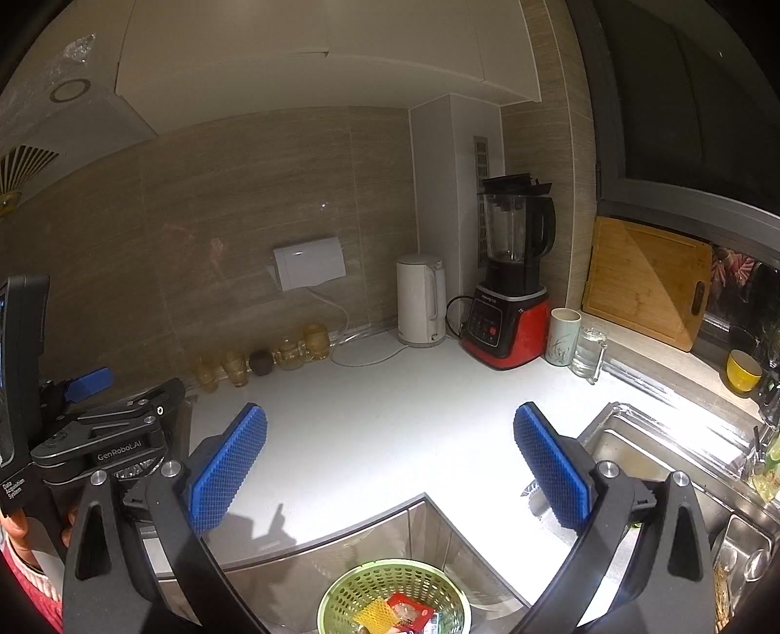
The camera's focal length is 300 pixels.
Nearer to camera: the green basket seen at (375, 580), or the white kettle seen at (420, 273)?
The green basket.
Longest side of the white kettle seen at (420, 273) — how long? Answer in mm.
265 mm.
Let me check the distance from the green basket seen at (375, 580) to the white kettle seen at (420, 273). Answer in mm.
752 mm.
